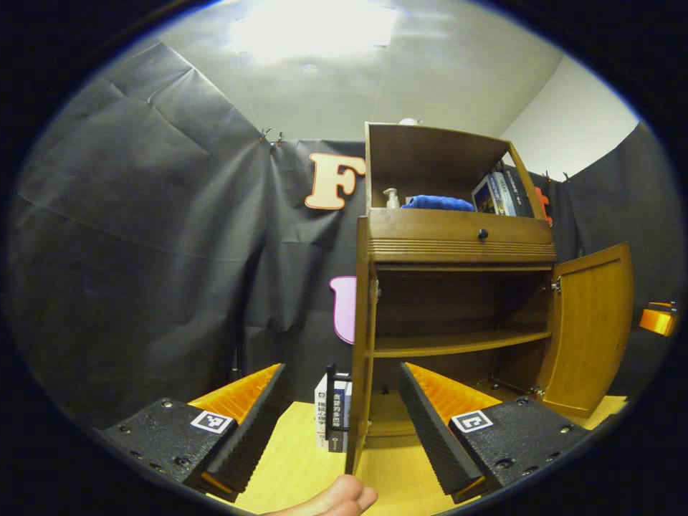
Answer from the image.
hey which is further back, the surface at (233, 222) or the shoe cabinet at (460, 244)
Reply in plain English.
From the camera's viewpoint, the farther of the surface at (233, 222) and the shoe cabinet at (460, 244) is the surface at (233, 222).

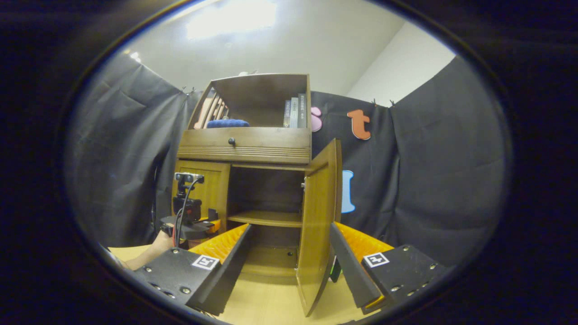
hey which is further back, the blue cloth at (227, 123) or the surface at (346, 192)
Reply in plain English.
From the camera's viewpoint, the farther of the blue cloth at (227, 123) and the surface at (346, 192) is the surface at (346, 192).

